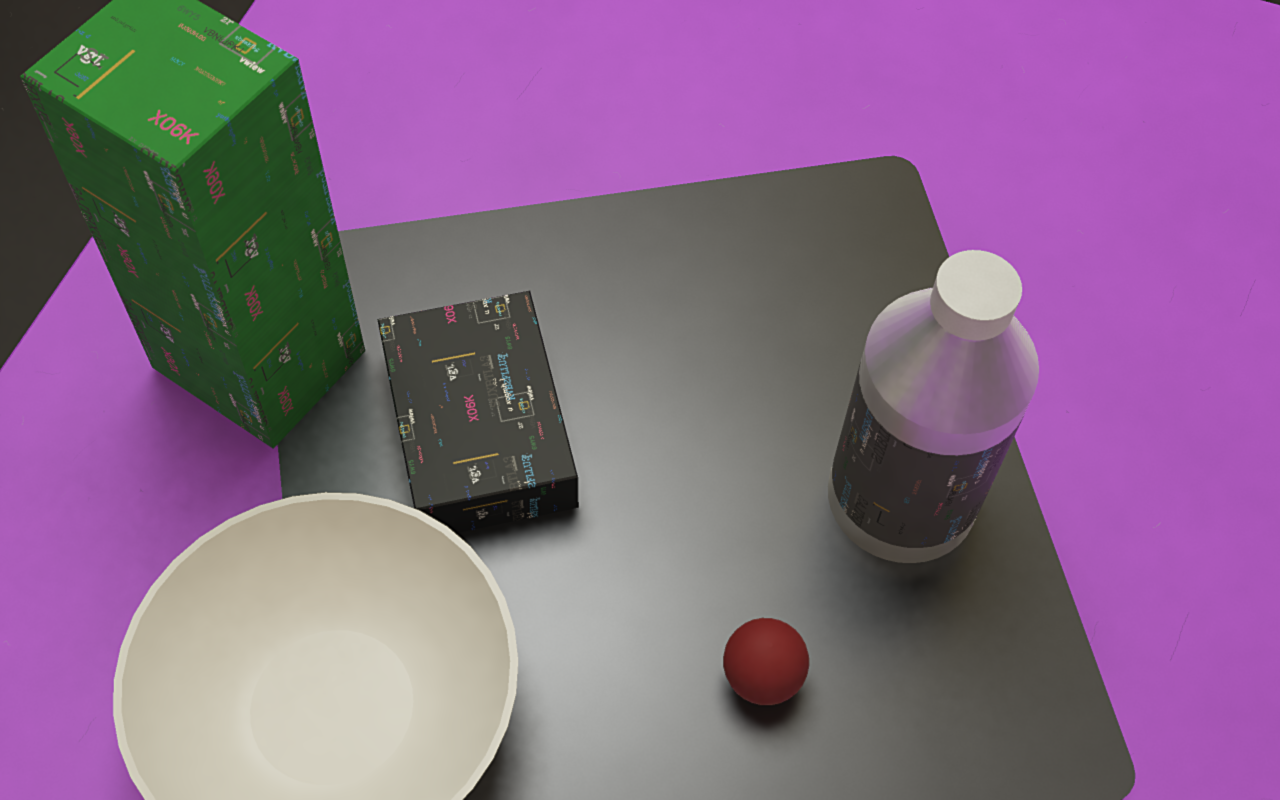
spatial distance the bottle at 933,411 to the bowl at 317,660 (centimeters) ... 27
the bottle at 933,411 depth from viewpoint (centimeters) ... 58
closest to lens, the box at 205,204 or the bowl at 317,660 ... box
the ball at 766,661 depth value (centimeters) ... 61
